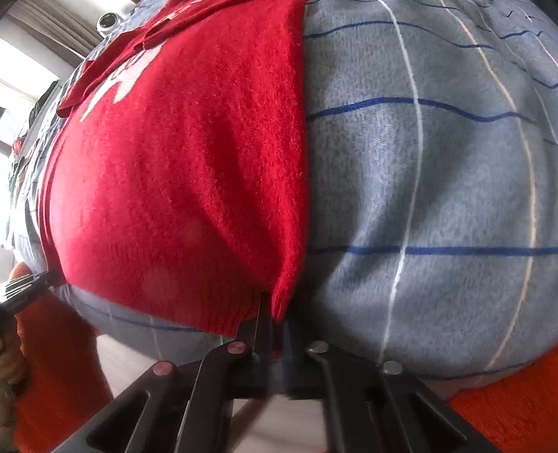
point x=122, y=222 distance to camera: 11.8cm
estimated 3D distance, point x=182, y=130 to point x=120, y=138: 5.6cm
point x=154, y=108 to point x=437, y=106 dist: 14.3cm
depth of point x=278, y=278: 10.5cm
point x=154, y=108 depth estimate: 11.5cm
distance camera to point x=120, y=138: 12.3cm
